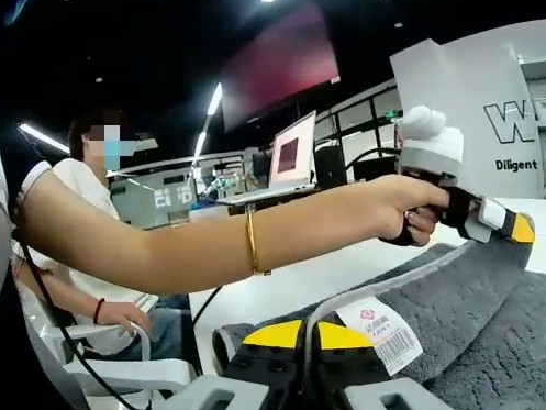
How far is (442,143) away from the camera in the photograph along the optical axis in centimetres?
17.7

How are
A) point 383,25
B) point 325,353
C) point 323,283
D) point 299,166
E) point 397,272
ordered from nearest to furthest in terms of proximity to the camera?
point 325,353 < point 397,272 < point 323,283 < point 299,166 < point 383,25

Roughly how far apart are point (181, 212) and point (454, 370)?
5.682 meters

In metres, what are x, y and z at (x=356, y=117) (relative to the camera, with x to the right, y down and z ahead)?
(1.616, -1.778, 4.161)

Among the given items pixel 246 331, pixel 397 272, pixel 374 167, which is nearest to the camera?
pixel 246 331

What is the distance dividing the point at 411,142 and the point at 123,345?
0.568 m

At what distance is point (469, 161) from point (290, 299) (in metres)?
2.832

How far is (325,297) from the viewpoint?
0.261 m

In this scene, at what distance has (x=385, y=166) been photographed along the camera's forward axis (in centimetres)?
302.4

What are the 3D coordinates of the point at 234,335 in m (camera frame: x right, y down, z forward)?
(-0.032, 0.100, 0.157)

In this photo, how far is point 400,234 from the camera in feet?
0.686

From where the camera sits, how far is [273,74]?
0.747m

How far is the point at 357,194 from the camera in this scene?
0.194m

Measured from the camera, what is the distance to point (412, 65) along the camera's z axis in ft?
7.206

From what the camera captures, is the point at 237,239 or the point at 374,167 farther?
the point at 374,167

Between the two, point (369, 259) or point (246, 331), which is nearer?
point (246, 331)

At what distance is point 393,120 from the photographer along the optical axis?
336.9 centimetres

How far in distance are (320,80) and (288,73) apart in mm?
144

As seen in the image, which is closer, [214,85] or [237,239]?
[237,239]

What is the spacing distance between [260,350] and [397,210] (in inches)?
6.70

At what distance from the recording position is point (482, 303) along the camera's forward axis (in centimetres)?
12.9

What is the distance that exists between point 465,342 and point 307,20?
34.46 inches

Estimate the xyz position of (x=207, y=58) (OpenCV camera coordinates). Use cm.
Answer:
(-93.7, -194.8, 256.4)
